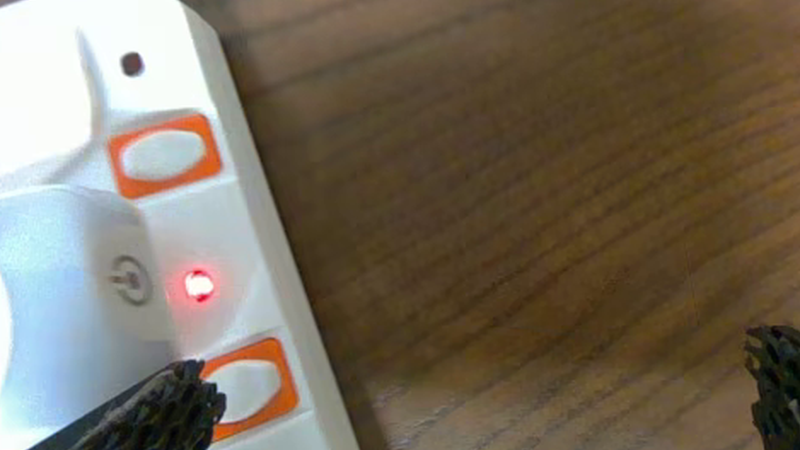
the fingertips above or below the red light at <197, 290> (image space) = Below.
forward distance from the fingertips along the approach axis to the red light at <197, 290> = 0.03 meters.
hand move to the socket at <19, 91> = 0.10 meters to the left, 0.04 meters up, 0.05 meters forward.
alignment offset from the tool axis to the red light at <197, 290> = 0.06 meters to the left, 0.00 meters up.
